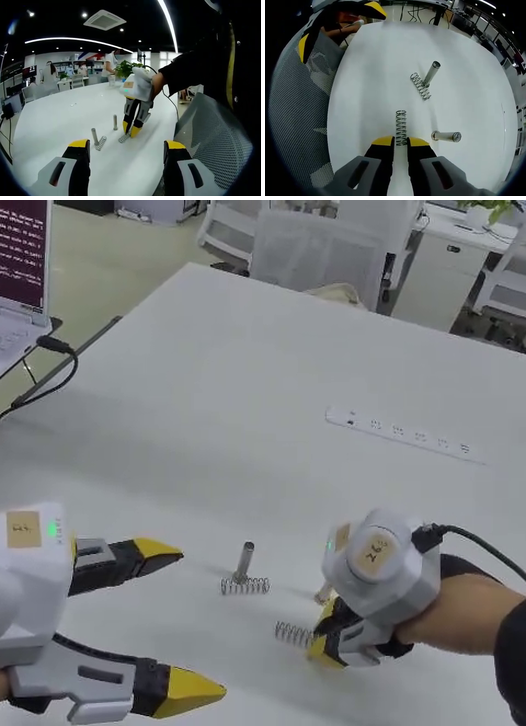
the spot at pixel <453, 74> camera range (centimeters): 17.4
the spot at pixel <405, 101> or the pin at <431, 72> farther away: spot at pixel <405, 101>
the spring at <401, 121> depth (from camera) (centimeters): 13.4
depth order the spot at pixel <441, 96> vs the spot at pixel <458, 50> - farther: spot at pixel <458, 50>
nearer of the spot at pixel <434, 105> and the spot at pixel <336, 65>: spot at pixel <434, 105>
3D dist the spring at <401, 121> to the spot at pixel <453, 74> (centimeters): 16.5
